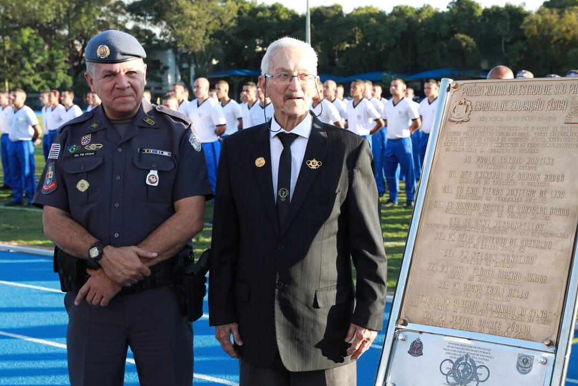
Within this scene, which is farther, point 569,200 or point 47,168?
point 47,168

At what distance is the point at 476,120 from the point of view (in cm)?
279

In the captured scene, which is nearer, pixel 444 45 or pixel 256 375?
pixel 256 375

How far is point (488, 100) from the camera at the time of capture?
9.14 feet

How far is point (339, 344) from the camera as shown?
2674 mm

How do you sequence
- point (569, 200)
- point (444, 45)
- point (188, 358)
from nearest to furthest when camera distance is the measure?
point (569, 200)
point (188, 358)
point (444, 45)

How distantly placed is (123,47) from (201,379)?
2785 millimetres

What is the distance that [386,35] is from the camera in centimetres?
5409

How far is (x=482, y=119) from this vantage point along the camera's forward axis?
2.77 metres

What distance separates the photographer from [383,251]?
2673 millimetres

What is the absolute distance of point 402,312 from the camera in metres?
2.69

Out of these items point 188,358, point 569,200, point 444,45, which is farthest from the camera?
point 444,45

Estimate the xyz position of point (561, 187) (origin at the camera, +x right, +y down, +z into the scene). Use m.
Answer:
(1.02, -0.02, 2.51)

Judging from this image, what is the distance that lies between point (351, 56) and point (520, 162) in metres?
55.0

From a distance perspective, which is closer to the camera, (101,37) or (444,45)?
(101,37)

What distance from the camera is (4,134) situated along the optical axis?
557 inches

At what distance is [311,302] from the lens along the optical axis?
2622 millimetres

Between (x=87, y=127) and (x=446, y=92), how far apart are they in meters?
1.59

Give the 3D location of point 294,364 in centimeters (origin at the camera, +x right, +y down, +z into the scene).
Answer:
(2, 66, 260)

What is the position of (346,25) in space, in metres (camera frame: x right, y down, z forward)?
(4.84, -14.14, 56.92)

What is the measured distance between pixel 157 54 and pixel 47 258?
57.5 meters

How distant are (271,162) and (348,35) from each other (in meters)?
54.9

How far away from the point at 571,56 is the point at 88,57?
136 feet
